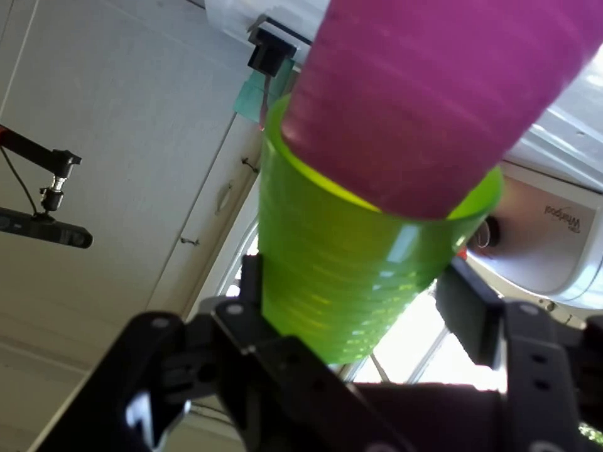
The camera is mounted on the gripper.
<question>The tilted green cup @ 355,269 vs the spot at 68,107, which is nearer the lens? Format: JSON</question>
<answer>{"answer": "tilted green cup @ 355,269"}</answer>
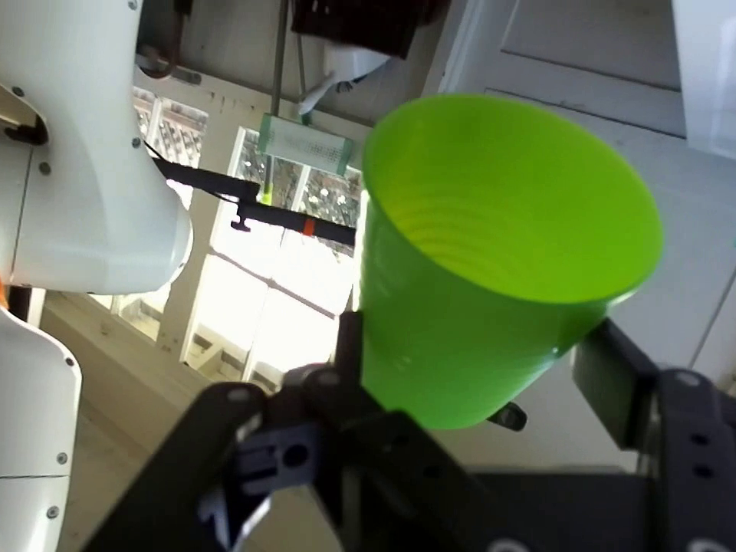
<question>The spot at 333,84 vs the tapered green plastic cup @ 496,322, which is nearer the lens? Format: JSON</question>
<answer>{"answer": "tapered green plastic cup @ 496,322"}</answer>
